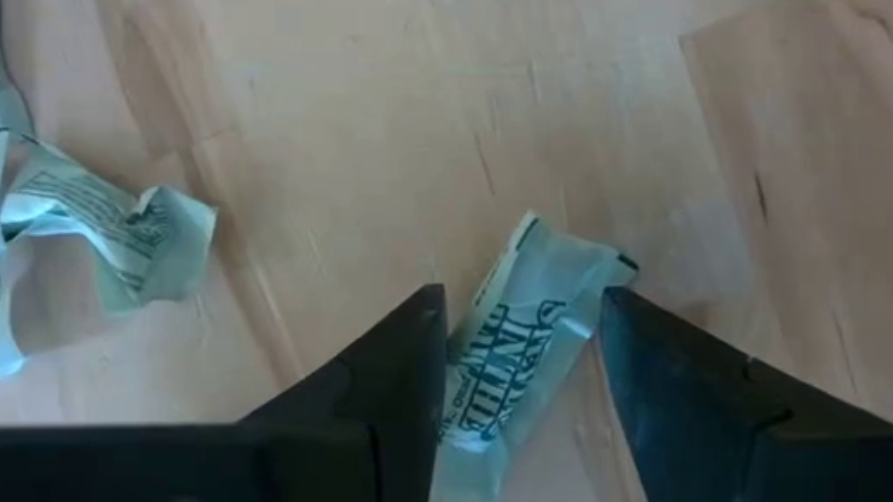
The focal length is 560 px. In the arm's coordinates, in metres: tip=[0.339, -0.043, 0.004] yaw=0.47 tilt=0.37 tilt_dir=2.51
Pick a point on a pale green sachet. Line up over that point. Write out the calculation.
Pale green sachet: at (524, 333)
Spot straight below the gripper: (528, 309)
Gap right in the picture ≈ -0.001 m
Gap up in the picture ≈ -0.004 m
Picture right, in the arm's axes = (cos(yaw), sin(yaw)) = (cos(0.47), sin(0.47)) = (0.892, 0.453)
Picture up, in the arm's axes = (-sin(yaw), cos(yaw)) = (-0.453, 0.892)
Move = gap right × picture right + gap up × picture up = -0.001 × (0.892, 0.453) + (-0.004) × (-0.453, 0.892) = (0.001, -0.004) m
Goal = tip + move = (0.339, -0.043) + (0.001, -0.004) = (0.340, -0.047) m
Distance to move = √(0.001² + (-0.004)²) = 0.004 m
Lined up before the move (within 0.02 m)? 0.004 < 0.02, so yes
